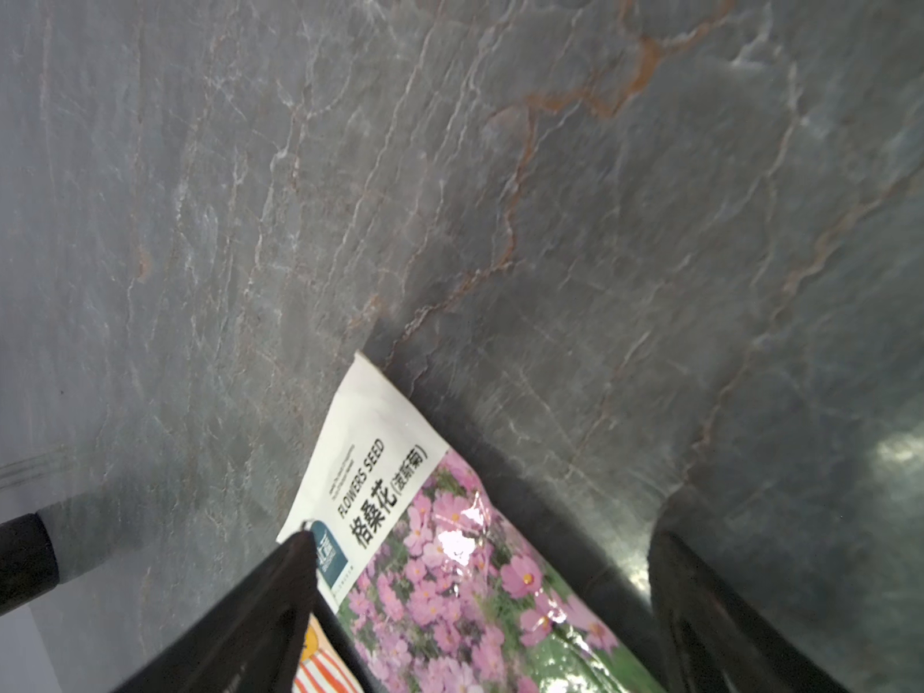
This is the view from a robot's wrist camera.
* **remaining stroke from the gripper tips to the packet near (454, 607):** 0.4 inches.
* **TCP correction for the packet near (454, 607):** 0.3 inches to the left; 1.5 inches down.
